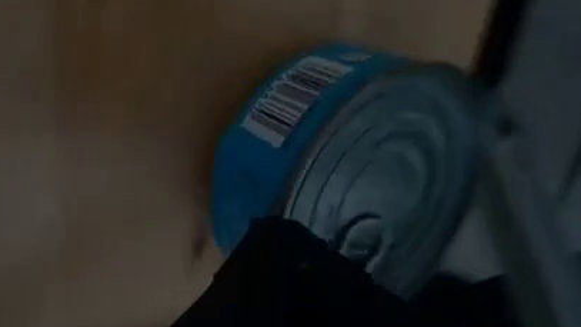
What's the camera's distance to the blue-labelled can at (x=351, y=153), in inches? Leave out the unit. 5.1
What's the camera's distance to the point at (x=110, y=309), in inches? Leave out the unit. 5.9
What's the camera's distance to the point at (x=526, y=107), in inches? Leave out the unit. 8.3
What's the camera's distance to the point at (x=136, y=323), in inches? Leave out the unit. 6.3
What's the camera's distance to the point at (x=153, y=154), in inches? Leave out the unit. 5.2
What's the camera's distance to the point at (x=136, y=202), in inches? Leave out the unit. 5.4
